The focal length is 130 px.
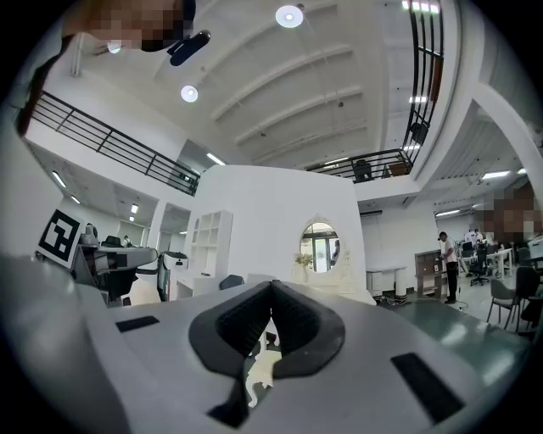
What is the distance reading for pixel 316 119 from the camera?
13.199 ft

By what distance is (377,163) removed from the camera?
108.65 inches

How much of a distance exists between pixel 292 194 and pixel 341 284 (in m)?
1.248

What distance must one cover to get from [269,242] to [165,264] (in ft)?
7.776

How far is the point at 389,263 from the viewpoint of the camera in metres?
2.706

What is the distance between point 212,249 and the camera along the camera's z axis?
224.1cm

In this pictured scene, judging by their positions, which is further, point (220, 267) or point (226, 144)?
point (226, 144)

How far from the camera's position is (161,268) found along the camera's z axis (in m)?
2.124

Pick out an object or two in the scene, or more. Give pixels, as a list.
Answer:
- stool [261,374]

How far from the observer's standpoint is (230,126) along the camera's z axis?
4.538 meters

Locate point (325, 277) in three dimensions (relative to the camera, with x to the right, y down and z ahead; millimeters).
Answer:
(559, 623, 1236)

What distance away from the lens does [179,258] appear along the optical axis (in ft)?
7.820

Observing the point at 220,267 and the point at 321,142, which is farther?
the point at 321,142

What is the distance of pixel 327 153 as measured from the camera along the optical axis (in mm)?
5348

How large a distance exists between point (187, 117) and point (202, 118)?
66.0 centimetres

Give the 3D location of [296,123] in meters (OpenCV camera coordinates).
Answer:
(0.931, -3.698, 4.277)

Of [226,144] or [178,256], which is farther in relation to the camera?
[226,144]

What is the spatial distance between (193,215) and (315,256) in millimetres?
3270
